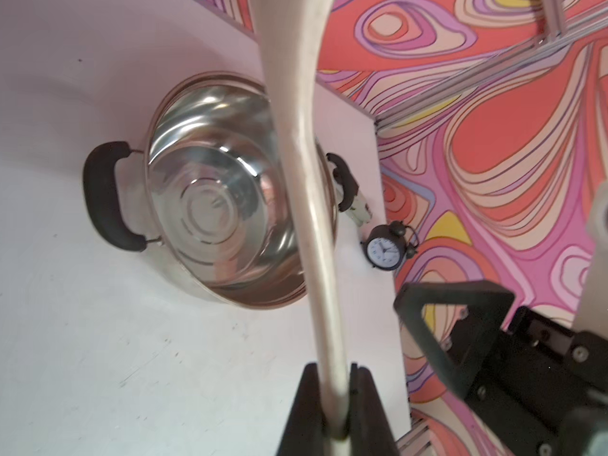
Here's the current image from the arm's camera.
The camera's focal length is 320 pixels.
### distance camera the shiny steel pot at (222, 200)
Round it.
47 centimetres

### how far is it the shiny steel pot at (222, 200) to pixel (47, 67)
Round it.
23 centimetres

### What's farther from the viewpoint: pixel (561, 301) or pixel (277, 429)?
pixel (561, 301)

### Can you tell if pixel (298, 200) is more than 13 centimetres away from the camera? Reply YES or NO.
NO

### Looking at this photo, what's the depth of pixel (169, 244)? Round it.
30 centimetres

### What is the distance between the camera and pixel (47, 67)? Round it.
36 centimetres

